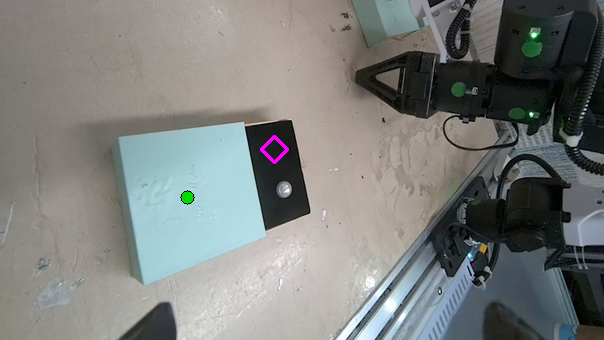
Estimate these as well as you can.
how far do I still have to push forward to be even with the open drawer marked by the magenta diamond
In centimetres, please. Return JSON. {"estimate_cm": 18.2}
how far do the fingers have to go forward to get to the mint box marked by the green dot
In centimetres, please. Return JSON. {"estimate_cm": 11.6}
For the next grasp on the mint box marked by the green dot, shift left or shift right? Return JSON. {"estimate": "left"}
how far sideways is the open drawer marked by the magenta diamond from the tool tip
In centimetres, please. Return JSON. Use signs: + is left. {"left_cm": 5.1}
